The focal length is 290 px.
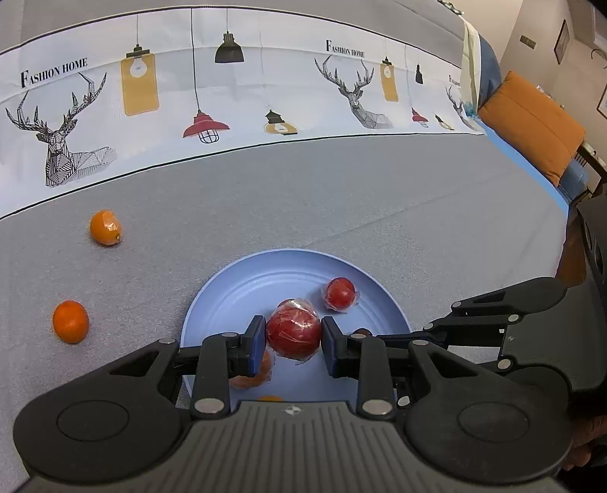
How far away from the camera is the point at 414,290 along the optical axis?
0.311m

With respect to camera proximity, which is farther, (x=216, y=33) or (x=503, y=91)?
(x=503, y=91)

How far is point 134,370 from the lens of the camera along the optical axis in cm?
7.2

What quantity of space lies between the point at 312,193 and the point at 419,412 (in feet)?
1.153

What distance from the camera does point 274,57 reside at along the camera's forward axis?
47.1 centimetres

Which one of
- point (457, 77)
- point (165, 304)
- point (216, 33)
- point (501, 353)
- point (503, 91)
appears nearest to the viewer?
point (501, 353)

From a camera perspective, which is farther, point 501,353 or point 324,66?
point 324,66

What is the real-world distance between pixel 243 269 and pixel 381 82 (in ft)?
2.155

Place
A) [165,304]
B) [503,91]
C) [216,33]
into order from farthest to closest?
1. [503,91]
2. [216,33]
3. [165,304]

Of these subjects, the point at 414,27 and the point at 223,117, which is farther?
the point at 414,27

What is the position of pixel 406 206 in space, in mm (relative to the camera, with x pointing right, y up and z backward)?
(161, 63, -423)

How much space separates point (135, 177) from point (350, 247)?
0.298 m

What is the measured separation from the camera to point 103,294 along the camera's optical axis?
221 mm

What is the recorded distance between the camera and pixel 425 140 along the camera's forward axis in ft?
2.143

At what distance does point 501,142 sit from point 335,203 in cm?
112.7

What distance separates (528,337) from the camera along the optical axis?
11.3 cm

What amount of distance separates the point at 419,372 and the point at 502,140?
55.62 inches

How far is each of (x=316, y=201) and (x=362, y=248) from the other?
0.091 metres

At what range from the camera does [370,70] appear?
615mm

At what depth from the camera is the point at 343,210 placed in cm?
37.9

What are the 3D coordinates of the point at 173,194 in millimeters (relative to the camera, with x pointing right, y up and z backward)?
(-162, 66, -328)

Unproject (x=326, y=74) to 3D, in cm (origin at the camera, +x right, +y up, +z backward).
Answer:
(5.4, 38.2, -55.2)

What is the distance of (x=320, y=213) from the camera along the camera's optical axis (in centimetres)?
36.4
